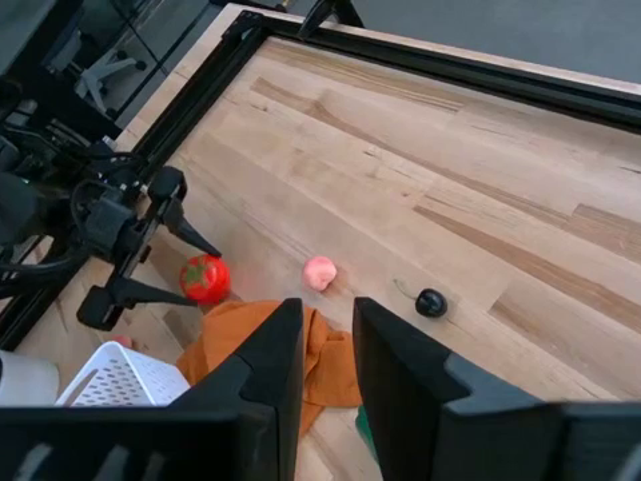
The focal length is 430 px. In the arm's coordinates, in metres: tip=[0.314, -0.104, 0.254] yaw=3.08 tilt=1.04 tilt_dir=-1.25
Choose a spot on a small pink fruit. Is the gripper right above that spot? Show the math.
Small pink fruit: at (319, 269)
Where the gripper would land: (508, 443)
Offset right in the picture ≈ -0.127 m
Offset up in the picture ≈ 0.159 m
Picture right, in the arm's axes = (cos(yaw), sin(yaw)) = (cos(3.08), sin(3.08)) = (-0.998, 0.062)
Picture up, in the arm's axes = (-sin(yaw), cos(yaw)) = (-0.062, -0.998)
Move = offset right · picture right + offset up · picture up = -0.127 · (-0.998, 0.062) + 0.159 · (-0.062, -0.998) = (0.117, -0.167) m
Goal = tip + move = (0.314, -0.104) + (0.117, -0.167) = (0.431, -0.271) m
Distance to move = √(0.117² + (-0.167)²) = 0.204 m
Lined up (within 0.02 m)? 0.204 ≥ 0.02, so no
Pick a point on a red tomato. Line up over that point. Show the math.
Red tomato: at (204, 274)
Where the gripper would land: (508, 443)
Offset right in the picture ≈ -0.251 m
Offset up in the picture ≈ 0.176 m
Picture right, in the arm's axes = (cos(yaw), sin(yaw)) = (cos(3.08), sin(3.08)) = (-0.998, 0.062)
Picture up, in the arm's axes = (-sin(yaw), cos(yaw)) = (-0.062, -0.998)
Move = offset right · picture right + offset up · picture up = -0.251 · (-0.998, 0.062) + 0.176 · (-0.062, -0.998) = (0.240, -0.191) m
Goal = tip + move = (0.314, -0.104) + (0.240, -0.191) = (0.554, -0.295) m
Distance to move = √(0.240² + (-0.191)²) = 0.307 m
Lined up before moving (within 0.02 m)? 0.307 ≥ 0.02, so no
